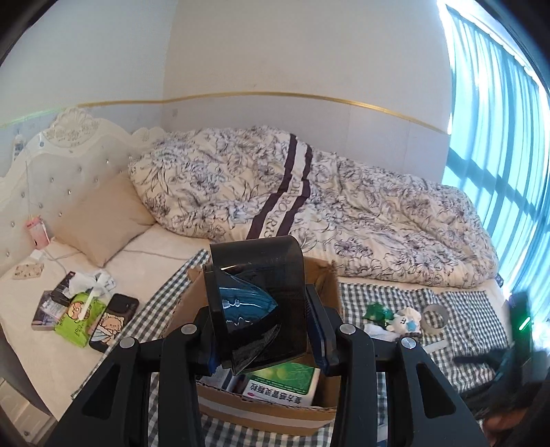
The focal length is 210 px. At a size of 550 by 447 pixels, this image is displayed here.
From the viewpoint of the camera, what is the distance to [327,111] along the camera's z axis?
3.451 feet

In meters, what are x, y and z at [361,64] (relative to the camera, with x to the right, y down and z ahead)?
(0.566, -1.021, 0.857)

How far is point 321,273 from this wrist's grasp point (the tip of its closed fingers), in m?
0.277

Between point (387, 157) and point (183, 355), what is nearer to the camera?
point (183, 355)

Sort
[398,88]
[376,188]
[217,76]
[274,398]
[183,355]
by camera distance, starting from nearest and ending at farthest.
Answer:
[183,355], [274,398], [376,188], [398,88], [217,76]

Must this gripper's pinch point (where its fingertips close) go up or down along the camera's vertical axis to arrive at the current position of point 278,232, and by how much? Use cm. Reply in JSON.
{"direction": "up", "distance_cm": 4.5}

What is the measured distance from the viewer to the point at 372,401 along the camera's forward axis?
0.131 ft

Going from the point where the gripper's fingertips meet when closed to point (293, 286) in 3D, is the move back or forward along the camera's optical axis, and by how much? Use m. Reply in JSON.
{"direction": "back", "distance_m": 0.034}

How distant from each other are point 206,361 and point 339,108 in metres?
1.322

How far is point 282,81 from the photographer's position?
40.75 inches

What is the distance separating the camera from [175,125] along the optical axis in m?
1.309

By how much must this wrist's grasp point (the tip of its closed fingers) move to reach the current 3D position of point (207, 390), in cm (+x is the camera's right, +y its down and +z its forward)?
(-6.0, 12.2, 3.6)

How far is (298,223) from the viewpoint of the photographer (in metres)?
0.669

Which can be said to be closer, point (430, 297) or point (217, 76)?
point (430, 297)

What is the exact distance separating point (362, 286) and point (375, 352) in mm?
519

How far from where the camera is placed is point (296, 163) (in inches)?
33.25

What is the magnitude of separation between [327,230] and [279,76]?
1.032 meters

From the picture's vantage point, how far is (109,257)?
527 mm

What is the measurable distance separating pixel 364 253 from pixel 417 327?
0.268 meters

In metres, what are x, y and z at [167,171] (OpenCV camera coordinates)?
(-0.367, -0.237, 0.698)

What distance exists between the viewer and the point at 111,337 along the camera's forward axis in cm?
31.4

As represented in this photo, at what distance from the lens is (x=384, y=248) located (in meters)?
0.566

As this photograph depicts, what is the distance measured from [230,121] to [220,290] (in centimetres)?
137.9

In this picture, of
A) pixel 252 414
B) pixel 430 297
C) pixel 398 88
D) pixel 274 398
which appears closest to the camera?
pixel 252 414

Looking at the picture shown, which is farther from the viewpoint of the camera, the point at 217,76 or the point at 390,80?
the point at 217,76

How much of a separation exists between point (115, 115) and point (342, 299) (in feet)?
4.828

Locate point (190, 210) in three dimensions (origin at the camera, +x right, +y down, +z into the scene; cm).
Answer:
(-26.4, -8.8, 70.2)
